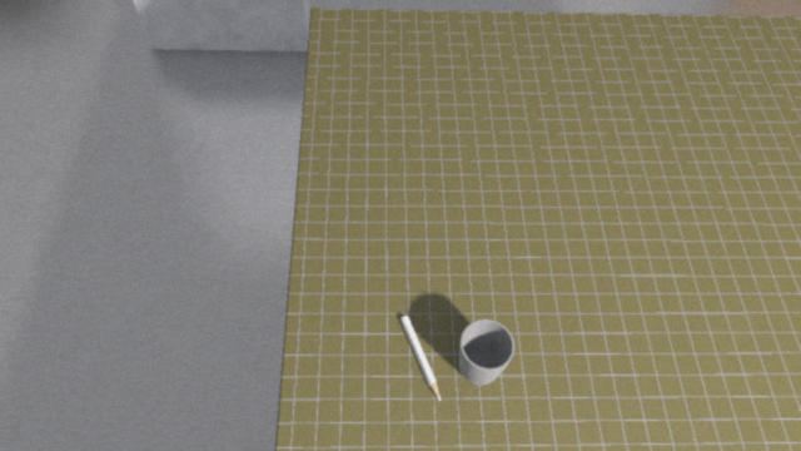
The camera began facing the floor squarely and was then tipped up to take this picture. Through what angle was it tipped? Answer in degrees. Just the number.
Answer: 32
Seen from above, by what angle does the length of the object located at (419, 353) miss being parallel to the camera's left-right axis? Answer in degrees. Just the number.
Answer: 68
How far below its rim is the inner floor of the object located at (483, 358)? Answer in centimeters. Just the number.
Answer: 5.3
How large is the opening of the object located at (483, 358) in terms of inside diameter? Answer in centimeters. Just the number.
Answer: 4.7
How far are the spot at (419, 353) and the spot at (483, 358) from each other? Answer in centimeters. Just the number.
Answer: 6.5
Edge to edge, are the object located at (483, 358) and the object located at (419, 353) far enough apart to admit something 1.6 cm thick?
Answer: yes
